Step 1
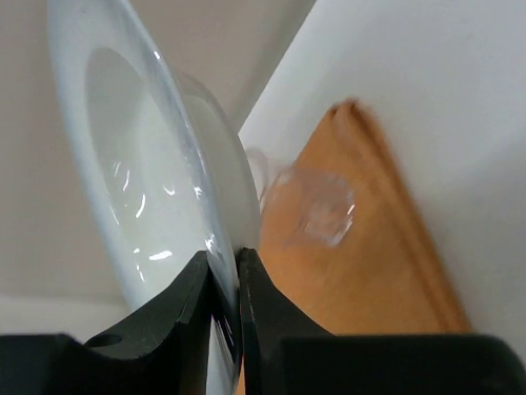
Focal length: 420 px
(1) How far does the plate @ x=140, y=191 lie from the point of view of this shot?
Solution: 23.4 centimeters
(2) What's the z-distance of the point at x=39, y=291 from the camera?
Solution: 91.4 centimeters
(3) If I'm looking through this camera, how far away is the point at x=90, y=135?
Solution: 22.5 centimeters
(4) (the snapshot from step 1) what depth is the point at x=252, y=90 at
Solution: 58.9 centimeters
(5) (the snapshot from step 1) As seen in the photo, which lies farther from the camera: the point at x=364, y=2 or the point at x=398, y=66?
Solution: the point at x=364, y=2
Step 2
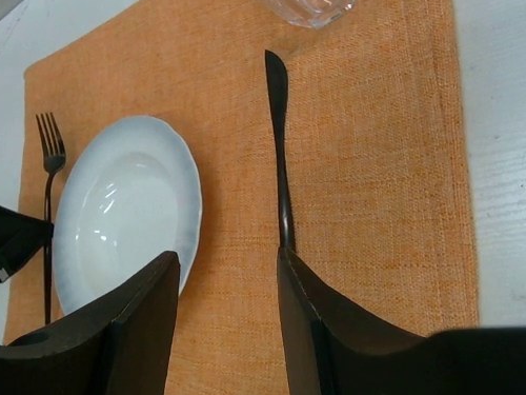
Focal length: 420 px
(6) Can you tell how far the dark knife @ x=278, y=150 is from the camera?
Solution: 28.3 centimeters
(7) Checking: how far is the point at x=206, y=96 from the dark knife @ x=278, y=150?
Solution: 9.4 centimeters
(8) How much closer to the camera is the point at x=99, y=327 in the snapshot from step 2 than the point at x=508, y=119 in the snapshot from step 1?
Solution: 18.0 centimeters
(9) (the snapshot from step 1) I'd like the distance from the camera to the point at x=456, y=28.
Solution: 30.2 centimeters
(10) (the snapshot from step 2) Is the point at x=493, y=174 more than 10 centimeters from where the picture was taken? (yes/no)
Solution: yes
